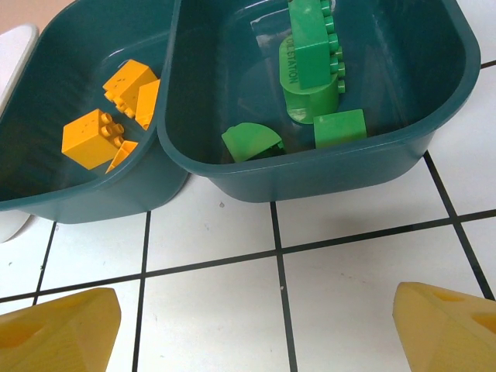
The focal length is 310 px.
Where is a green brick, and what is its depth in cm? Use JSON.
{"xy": [345, 127], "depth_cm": 19.3}
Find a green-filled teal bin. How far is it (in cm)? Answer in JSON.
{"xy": [412, 54], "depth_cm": 19.5}
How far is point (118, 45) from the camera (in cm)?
34.8
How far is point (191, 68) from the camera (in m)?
0.226
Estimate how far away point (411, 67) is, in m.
0.199
